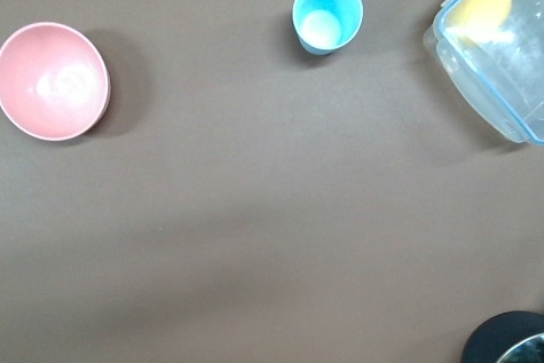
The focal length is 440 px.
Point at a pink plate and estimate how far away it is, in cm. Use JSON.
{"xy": [50, 75], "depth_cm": 56.1}
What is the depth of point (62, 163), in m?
0.586
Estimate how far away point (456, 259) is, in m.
0.607
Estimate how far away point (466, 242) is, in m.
0.603
